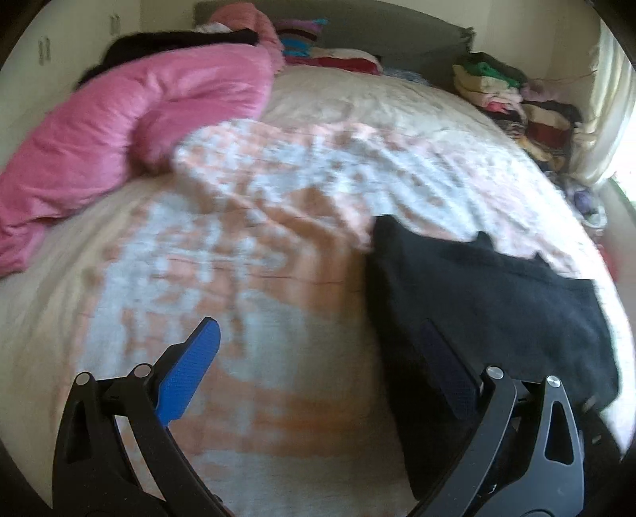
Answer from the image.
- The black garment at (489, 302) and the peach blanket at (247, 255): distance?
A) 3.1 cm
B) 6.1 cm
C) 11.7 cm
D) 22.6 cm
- D) 22.6 cm
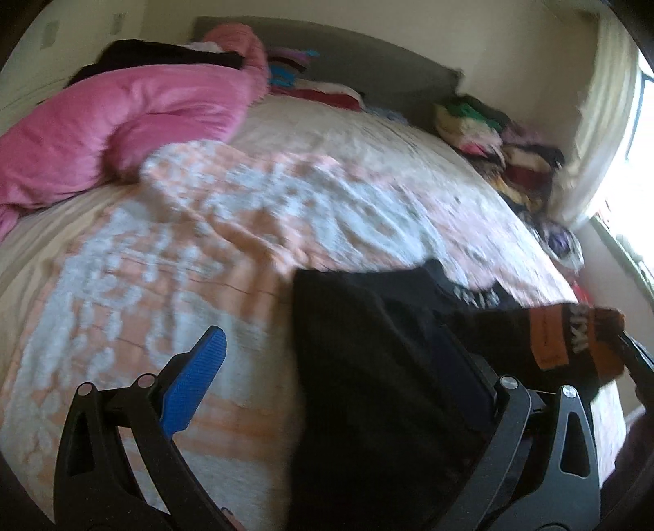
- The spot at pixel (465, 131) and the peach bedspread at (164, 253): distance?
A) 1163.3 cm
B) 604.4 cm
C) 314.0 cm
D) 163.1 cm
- D) 163.1 cm
